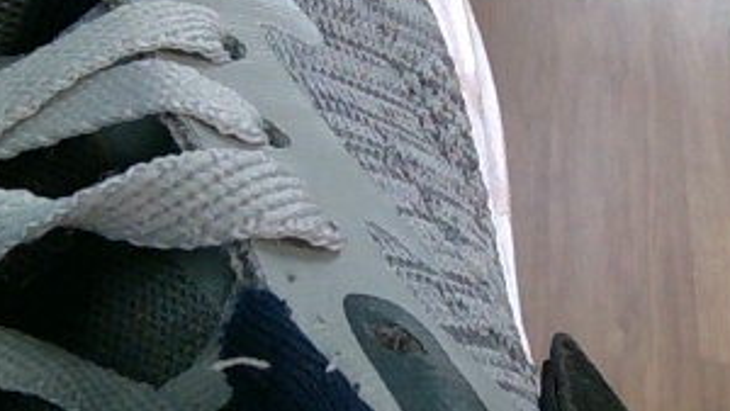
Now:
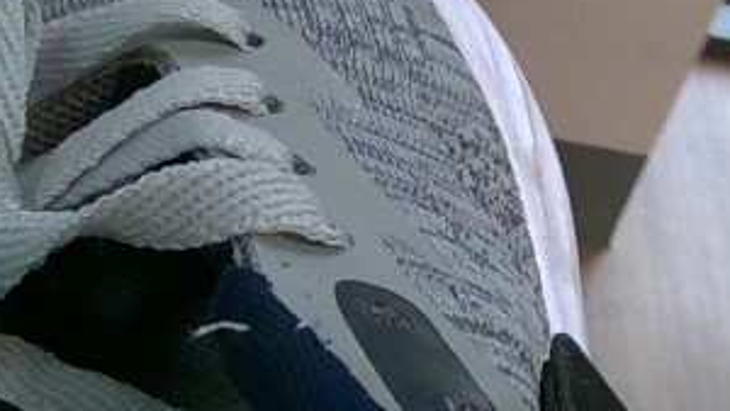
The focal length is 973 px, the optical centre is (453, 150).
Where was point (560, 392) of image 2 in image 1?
on the gripper
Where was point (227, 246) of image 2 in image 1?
on the gripper
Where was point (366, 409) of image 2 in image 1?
on the gripper
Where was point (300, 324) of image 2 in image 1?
on the gripper
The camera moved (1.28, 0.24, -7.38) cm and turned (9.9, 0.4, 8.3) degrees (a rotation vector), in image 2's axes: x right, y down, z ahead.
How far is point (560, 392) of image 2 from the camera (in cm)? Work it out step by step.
Same point in image 1: it moves with the camera, so can't triangulate
Estimated depth ≈ 8.2 cm
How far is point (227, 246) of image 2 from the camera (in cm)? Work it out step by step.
Same point in image 1: it moves with the camera, so can't triangulate
Estimated depth ≈ 8.5 cm
